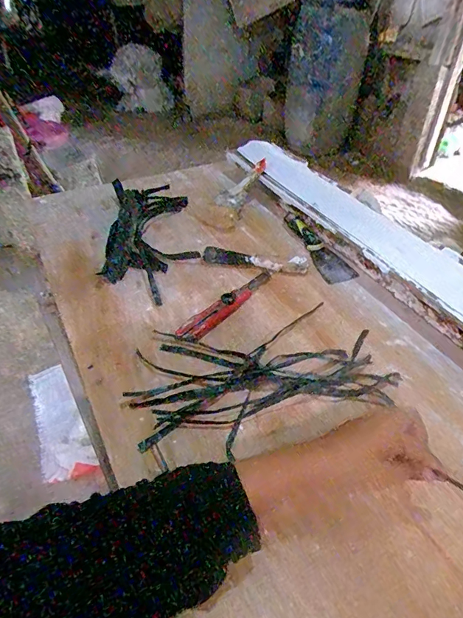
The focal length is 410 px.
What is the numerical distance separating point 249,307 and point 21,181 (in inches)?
63.10

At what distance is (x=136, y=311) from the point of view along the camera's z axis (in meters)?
0.580

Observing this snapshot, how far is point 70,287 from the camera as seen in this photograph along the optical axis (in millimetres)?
617

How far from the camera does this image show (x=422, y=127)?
244.6cm

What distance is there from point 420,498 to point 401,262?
1.229 feet

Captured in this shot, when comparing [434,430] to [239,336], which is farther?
[239,336]

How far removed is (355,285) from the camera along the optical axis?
648 mm

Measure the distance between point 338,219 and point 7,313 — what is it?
149.0 centimetres

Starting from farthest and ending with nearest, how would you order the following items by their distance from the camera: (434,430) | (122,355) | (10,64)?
(10,64) > (122,355) > (434,430)

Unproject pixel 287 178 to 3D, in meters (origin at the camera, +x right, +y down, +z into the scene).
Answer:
(0.112, -0.257, 0.814)

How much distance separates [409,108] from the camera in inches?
97.03

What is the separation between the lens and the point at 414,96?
2.429 meters

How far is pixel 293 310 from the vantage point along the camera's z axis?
0.598m

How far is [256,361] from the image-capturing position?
20.27 inches

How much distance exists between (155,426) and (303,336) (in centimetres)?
22.9

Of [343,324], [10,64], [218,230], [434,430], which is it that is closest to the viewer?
[434,430]

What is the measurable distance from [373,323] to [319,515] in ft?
0.945

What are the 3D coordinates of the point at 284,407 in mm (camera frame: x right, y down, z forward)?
(61, 114, 477)

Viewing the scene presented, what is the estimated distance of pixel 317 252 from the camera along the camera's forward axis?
0.703 meters

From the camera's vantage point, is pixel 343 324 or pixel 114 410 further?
pixel 343 324

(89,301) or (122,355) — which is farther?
(89,301)

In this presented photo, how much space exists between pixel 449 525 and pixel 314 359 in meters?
0.217

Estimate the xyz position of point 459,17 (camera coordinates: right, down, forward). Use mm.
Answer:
(1142, -1460, 2062)
